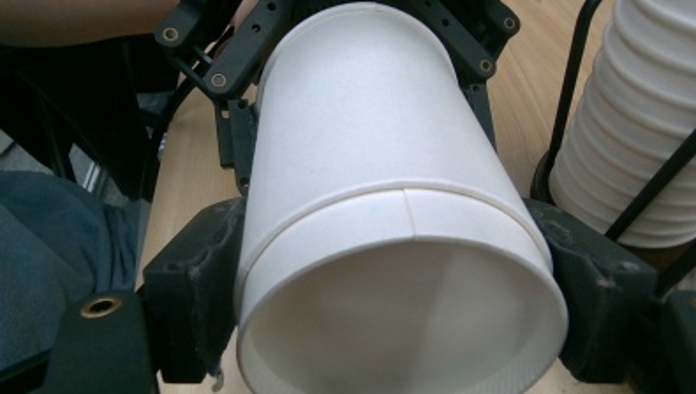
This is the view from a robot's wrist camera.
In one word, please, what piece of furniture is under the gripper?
Table
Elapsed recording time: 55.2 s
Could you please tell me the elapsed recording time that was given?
55.2 seconds
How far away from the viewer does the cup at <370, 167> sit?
roughly 0.066 m
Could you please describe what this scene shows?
A black gripper is holding a white, paper-like cup close to the camera, above a pale wood-grain surface. To the right is a ribbed white stack with thin black bars around it. Some dark blue fabric and part of a person's arm can be seen on the left.
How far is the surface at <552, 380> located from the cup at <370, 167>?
roughly 0.195 m
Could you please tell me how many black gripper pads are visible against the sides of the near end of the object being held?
There are two pads.
